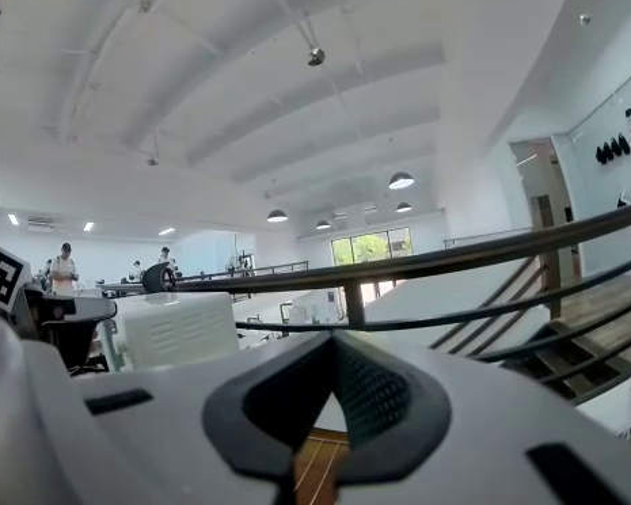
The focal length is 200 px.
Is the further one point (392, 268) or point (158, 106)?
point (158, 106)

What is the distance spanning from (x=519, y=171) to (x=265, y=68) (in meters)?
4.06

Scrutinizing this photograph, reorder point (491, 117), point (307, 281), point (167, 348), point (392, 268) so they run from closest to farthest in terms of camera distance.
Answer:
1. point (167, 348)
2. point (392, 268)
3. point (307, 281)
4. point (491, 117)

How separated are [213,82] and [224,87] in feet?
0.65

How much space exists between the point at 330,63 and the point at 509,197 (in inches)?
129.51

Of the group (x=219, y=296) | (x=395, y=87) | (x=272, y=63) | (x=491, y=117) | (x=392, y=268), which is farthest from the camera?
(x=395, y=87)

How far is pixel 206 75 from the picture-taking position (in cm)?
195.0

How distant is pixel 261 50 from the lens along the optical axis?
1.80 metres

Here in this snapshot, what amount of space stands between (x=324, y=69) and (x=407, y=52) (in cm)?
128.9

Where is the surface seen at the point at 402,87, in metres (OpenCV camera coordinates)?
(1.402, -2.688, 2.541)

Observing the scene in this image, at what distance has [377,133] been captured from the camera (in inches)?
145.18

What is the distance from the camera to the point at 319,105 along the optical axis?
2.94 m

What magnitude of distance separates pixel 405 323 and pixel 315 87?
137.28 inches

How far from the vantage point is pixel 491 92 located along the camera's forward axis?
1319 millimetres

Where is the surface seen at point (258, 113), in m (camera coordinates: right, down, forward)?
(-1.056, -2.436, 3.098)

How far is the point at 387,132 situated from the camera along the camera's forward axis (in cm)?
362.1

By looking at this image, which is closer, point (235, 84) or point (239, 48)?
point (239, 48)

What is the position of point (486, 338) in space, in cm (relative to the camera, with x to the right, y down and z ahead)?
(167.0, 91.1, 159.8)

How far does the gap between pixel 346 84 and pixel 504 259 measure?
335.4 centimetres

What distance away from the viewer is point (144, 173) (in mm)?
3612

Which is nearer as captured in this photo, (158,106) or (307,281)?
(307,281)

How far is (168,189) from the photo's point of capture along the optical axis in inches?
164.35

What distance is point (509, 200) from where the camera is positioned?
85.77 inches
